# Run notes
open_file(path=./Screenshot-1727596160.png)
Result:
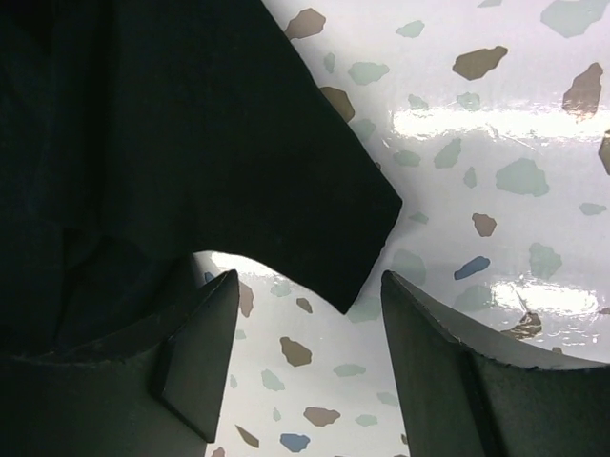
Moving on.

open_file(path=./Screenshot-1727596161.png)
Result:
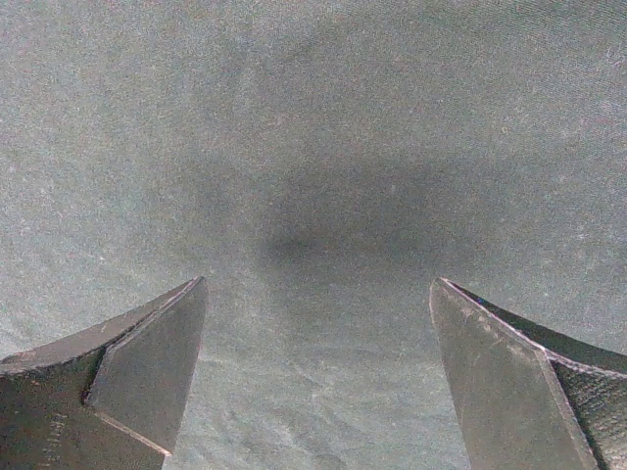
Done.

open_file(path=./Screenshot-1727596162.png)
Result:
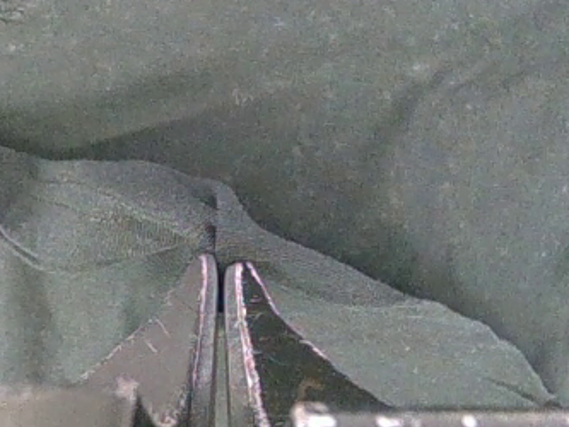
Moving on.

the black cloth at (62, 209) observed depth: 23.2 cm
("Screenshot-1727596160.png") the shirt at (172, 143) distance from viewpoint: 17.7 cm
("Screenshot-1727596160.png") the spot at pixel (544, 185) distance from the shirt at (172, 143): 16.3 cm
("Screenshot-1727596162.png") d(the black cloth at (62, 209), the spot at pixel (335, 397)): 21.4 cm
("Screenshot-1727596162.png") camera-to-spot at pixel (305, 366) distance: 8.6 cm
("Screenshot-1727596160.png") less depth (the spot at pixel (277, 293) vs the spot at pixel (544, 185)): The spot at pixel (544, 185)
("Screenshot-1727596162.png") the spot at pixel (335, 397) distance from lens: 3.4 cm
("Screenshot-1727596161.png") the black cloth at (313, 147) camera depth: 15.6 cm
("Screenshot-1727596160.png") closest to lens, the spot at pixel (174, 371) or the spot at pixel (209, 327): The spot at pixel (174, 371)
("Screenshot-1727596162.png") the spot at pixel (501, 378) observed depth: 26.1 cm
